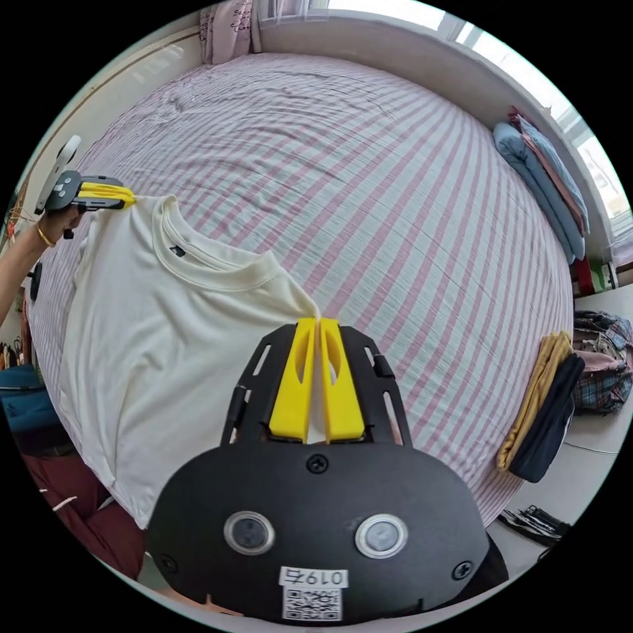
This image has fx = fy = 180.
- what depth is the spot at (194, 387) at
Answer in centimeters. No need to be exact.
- 17 centimeters
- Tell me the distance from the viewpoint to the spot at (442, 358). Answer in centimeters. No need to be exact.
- 19 centimeters
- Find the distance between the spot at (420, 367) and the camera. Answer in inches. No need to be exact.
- 8 inches
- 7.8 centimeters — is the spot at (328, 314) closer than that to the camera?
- No
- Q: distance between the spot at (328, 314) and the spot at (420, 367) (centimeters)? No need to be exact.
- 13 centimeters
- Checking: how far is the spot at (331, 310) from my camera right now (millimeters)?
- 191 millimeters
